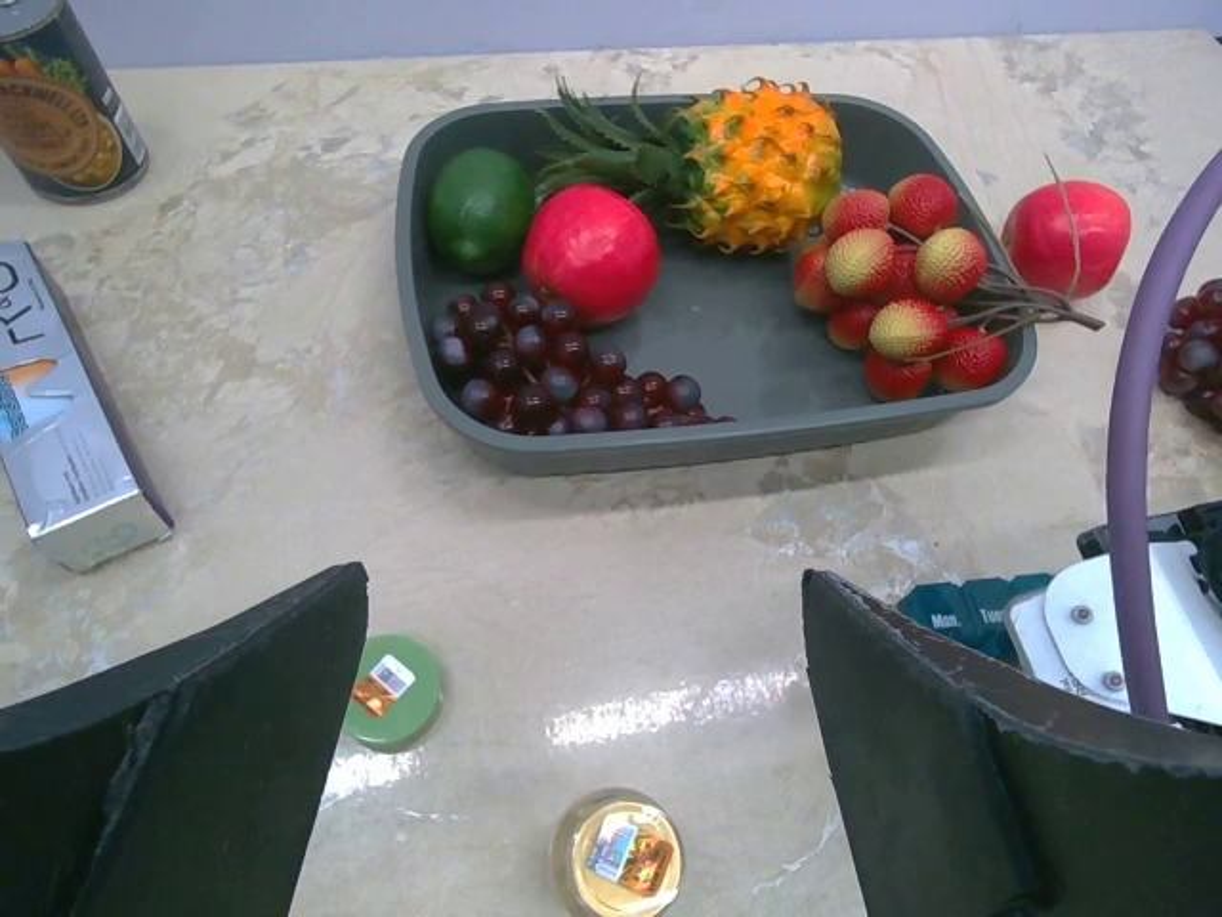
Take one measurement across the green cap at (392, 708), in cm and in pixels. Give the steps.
Real span ~ 4.9 cm
Edges: (381, 749), (412, 641)
Span in pixels = sqrt((412 - 381)**2 + (749 - 641)**2) = 112 px
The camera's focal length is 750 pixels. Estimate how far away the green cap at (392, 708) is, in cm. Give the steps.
Distance = focal length * real span / span in pixels = 750 * 4.9 / 112 = 32.8 cm
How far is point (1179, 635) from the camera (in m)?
0.210
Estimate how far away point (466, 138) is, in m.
0.462
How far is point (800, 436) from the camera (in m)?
0.402
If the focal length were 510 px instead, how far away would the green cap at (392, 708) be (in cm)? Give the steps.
Distance = focal length * real span / span in pixels = 510 * 4.9 / 112 = 22.3 cm
